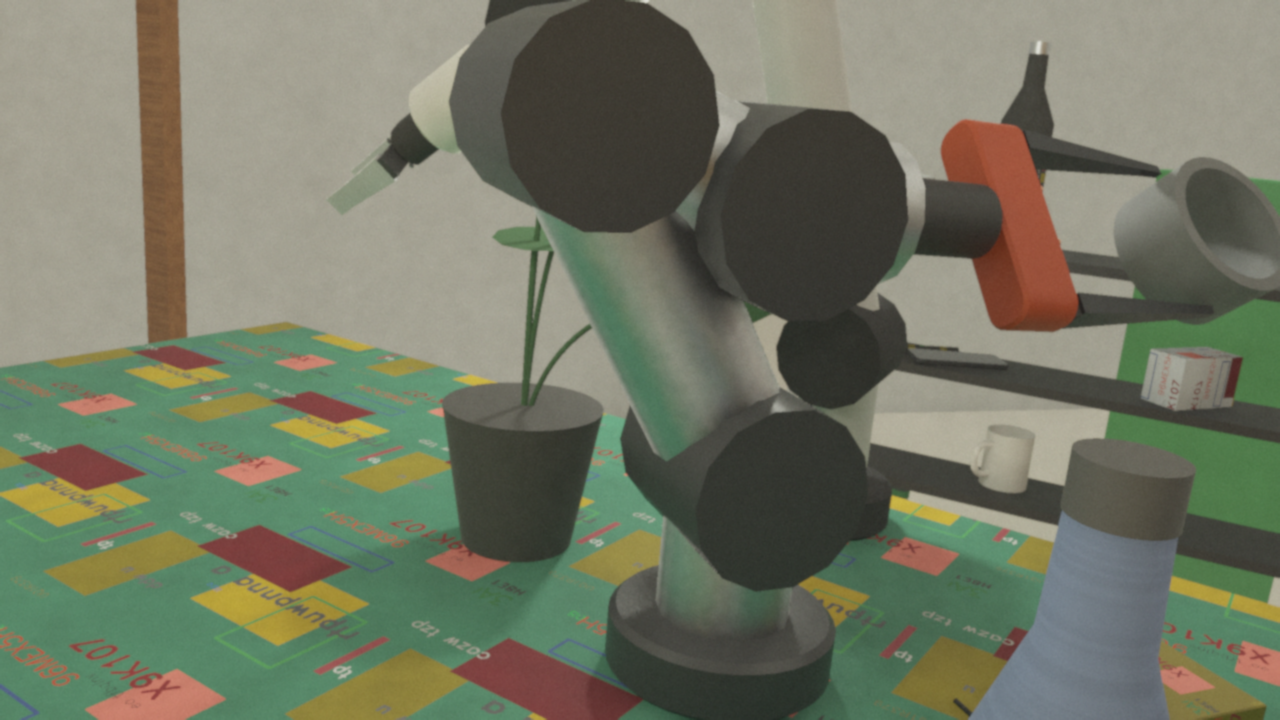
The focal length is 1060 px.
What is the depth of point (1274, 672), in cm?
64.7
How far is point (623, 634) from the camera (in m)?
0.566
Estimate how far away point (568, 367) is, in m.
3.651
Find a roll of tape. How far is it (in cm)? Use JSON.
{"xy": [1178, 250], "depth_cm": 62.3}
